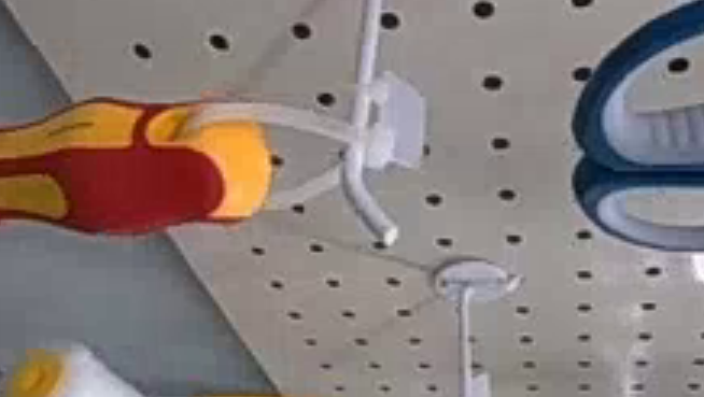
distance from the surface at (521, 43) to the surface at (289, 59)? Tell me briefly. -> I get 7.6 centimeters.
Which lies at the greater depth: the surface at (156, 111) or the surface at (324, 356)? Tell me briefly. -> Probably the surface at (324, 356).
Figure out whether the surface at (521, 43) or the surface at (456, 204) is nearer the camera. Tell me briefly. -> Should be the surface at (521, 43).
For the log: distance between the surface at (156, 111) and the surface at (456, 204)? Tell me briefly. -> 15.8 centimeters or so.
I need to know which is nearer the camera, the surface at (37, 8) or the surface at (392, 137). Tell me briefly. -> The surface at (392, 137) is nearer the lens.
